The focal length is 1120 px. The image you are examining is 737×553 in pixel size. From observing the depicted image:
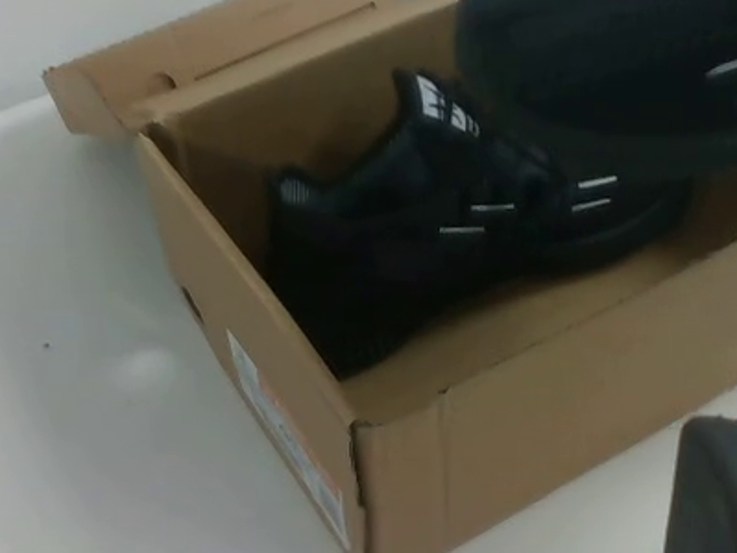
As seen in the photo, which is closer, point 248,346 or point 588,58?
point 588,58

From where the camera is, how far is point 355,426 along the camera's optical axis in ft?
1.33

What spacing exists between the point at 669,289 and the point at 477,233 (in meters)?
0.13

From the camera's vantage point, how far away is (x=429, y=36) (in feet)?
1.94

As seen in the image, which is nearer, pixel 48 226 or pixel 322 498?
pixel 322 498

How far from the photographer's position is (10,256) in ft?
2.17

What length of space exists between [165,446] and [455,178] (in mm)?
197

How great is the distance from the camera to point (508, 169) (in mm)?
564

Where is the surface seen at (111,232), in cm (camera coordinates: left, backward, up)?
(15.4, -67.0, 2.7)

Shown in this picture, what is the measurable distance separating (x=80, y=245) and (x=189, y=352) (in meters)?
0.12

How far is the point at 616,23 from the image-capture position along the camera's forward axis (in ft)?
1.14

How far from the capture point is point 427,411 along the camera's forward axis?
0.41 metres

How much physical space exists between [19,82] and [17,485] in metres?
0.34

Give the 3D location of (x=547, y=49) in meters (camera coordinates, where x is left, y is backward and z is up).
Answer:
(-0.056, -0.351, 0.071)

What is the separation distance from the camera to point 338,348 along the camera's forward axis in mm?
561

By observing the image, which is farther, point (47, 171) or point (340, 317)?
point (47, 171)

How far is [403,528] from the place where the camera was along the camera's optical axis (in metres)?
0.47

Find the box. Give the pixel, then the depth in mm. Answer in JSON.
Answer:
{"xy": [547, 398], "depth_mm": 457}
